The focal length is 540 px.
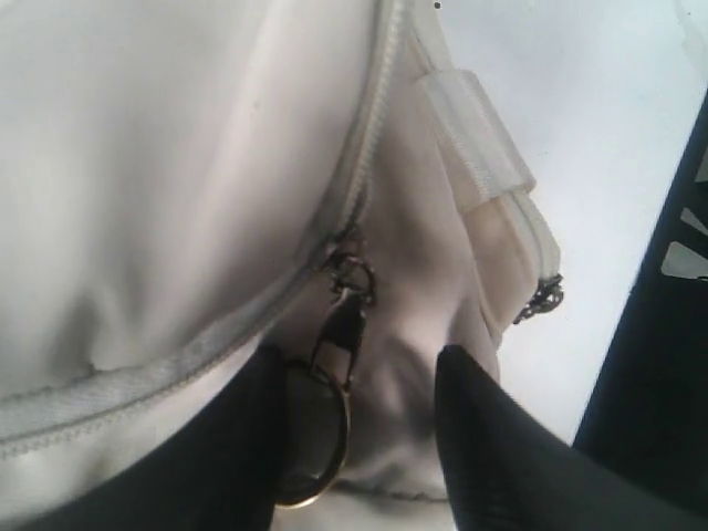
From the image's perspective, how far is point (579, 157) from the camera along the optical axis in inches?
12.58

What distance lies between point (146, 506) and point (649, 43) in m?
0.384

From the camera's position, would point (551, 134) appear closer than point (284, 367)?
No

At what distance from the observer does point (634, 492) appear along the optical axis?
0.220 ft

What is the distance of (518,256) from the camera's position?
0.434ft

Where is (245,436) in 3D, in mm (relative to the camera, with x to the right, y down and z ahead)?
(-16, 30, 83)

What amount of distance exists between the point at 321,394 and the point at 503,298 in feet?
0.164

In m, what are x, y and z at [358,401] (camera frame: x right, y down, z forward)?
(0.001, 0.035, 0.121)

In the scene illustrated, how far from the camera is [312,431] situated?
11.6 cm

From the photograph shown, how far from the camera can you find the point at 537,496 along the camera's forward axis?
6.5cm

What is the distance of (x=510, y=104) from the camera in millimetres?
319

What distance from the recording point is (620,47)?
0.340 meters

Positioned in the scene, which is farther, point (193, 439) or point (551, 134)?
point (551, 134)

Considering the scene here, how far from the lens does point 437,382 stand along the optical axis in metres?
0.112

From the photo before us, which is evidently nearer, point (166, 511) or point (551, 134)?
point (166, 511)

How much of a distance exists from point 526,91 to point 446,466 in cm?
26.7

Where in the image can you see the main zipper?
(361, 188)
